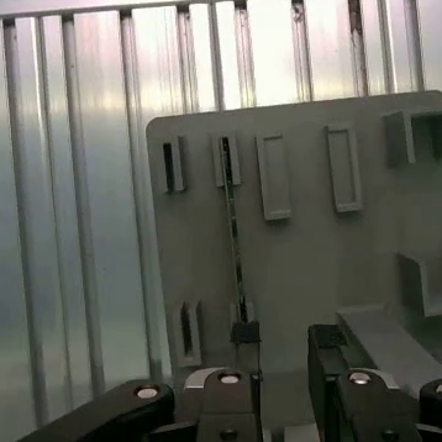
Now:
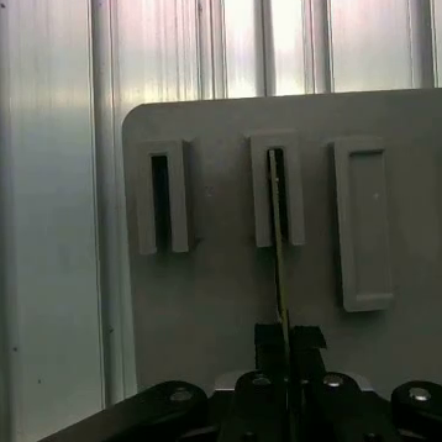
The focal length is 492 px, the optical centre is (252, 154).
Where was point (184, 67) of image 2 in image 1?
[175, 95]
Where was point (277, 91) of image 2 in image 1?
[226, 106]
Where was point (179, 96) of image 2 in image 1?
[173, 112]
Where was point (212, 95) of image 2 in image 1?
[191, 110]
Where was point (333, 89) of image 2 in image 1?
[256, 104]
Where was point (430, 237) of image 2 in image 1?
[310, 180]
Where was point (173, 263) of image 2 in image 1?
[174, 200]
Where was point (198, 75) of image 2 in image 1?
[183, 100]
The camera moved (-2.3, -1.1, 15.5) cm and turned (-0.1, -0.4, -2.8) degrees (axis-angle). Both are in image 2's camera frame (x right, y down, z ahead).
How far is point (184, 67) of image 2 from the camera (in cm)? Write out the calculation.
Same point in image 1: (175, 95)
Lens distortion: small
Without the rotation = (175, 95) rotated by (0.1, 0.4, 2.8) degrees = (181, 91)
Parallax in y = 91 - 67 = 24 px
Pixels from centre = 91 - 154 = -63 px
Depth = (focal length * move down - pixels from centre * move ahead) / parallax = (492 * (-1.1) - (-63) * 15.5) / 24 = (-541.2 - (-976.5)) / 24 = 435.3 / 24 = 18.1 cm
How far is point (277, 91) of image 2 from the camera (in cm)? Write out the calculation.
Same point in image 1: (226, 106)
Lens distortion: small
Without the rotation = (226, 106) rotated by (0.1, 0.4, 2.8) degrees = (232, 104)
Parallax in x = 232 - 277 = -45 px
Pixels from centre = 232 - 252 = -20 px
Depth = (focal length * move right - pixels from centre * move ahead) / parallax = (492 * (-2.3) - (-20) * 15.5) / (-45) = (-1131.6 - (-310)) / (-45) = -821.6 / (-45) = 18.3 cm
